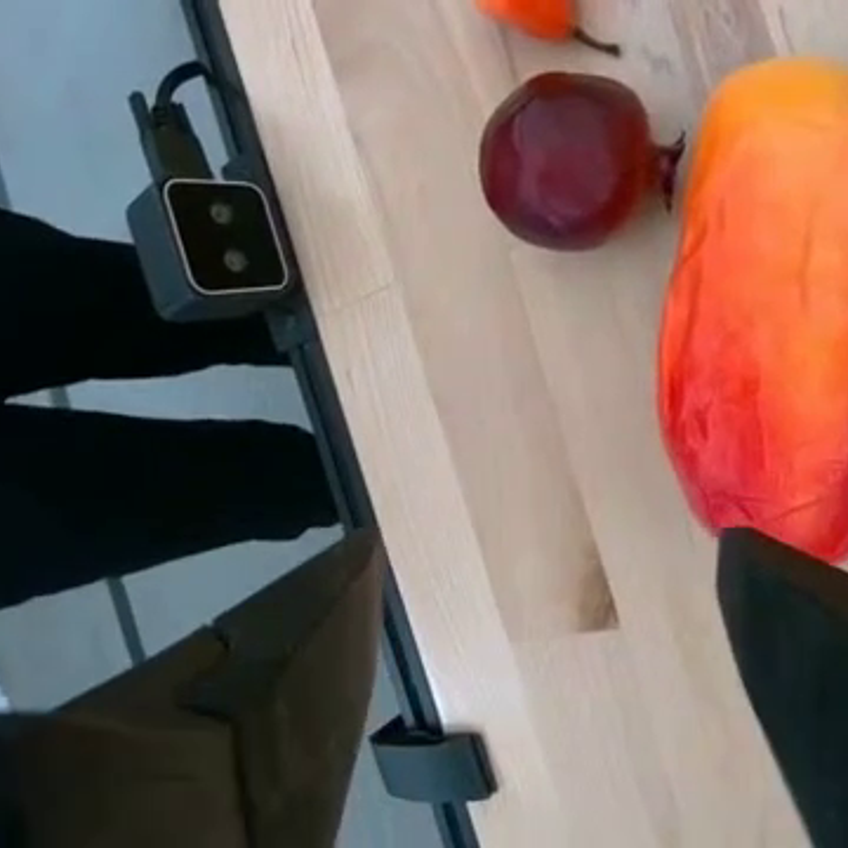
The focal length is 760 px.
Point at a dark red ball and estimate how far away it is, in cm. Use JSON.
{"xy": [571, 161], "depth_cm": 19.1}
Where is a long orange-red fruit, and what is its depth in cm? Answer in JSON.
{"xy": [790, 307], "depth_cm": 16.0}
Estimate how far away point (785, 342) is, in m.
0.16
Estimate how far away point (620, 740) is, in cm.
26.5
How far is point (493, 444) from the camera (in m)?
0.27
